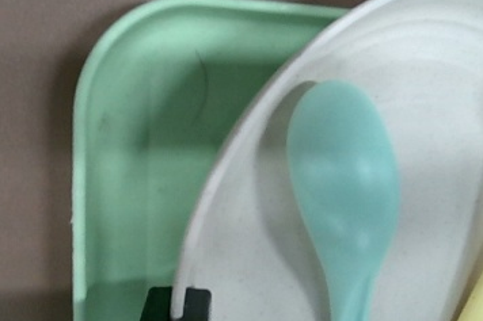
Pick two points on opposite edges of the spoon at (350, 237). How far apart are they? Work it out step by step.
Physical size ≈ 2.7 cm
Edges: (313, 246), (395, 227)
Size in pixels = √((395 − 313)² + (246 − 227)²) = 84 px
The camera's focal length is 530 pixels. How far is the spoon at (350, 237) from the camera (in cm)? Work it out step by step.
Distance from the camera = focal length × physical size / size in pixels = 530 × 2.7 / 84 = 17.0 cm
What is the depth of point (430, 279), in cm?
20.5
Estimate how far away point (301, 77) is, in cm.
16.3
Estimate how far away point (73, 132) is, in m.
0.140
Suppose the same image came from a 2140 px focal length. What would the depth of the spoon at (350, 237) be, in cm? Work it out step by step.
Distance from the camera = focal length × physical size / size in pixels = 2140 × 2.7 / 84 = 68.8 cm
